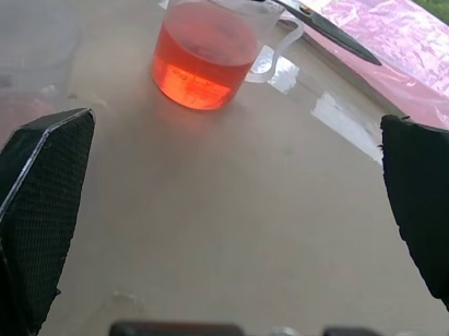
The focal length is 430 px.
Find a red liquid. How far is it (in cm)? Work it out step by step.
Location: (204, 67)
Edges: (158, 38), (245, 75)
Apparent size = √((245 − 158)² + (75 − 38)²) = 95 px
Physical size ≈ 7.4 cm
Distance from the camera = focal length × physical size / apparent size = 430 × 7.4 / 95 = 33.5 cm
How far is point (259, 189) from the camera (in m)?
0.318
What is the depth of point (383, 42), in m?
0.492
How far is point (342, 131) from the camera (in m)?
0.392
